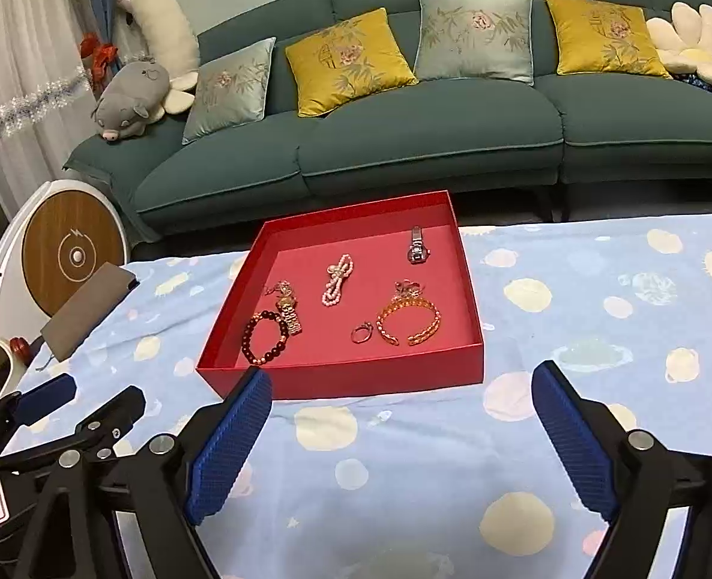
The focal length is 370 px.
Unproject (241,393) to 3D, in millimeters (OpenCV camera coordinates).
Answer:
(-34, 30, 101)

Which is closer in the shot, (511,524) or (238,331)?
(511,524)

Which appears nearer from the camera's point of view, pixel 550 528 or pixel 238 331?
pixel 550 528

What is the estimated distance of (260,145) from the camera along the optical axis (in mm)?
1031

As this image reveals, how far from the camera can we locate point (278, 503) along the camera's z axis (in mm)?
242

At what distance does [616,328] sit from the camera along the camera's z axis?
0.27 meters

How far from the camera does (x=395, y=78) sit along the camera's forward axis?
3.573 feet

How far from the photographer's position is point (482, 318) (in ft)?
1.06

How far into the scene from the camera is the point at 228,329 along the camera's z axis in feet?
1.18

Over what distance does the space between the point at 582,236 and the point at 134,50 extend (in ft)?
7.43

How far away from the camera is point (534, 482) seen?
0.666 feet

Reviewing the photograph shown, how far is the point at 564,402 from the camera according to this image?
0.08m

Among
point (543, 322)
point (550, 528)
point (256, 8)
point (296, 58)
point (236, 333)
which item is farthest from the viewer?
point (256, 8)

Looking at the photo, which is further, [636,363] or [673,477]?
[636,363]

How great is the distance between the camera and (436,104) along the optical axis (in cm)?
90.0

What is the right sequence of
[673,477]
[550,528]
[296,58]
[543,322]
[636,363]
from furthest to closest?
1. [296,58]
2. [543,322]
3. [636,363]
4. [550,528]
5. [673,477]

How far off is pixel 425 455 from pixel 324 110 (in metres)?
1.16

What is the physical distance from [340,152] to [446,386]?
0.78 m

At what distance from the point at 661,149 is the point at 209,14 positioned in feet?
6.55

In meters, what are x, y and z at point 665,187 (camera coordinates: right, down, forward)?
(1.109, -0.355, 0.949)

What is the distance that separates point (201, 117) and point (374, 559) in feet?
5.05

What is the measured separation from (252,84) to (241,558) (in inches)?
56.29

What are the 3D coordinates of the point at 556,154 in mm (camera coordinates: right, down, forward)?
(503, -338, 790)
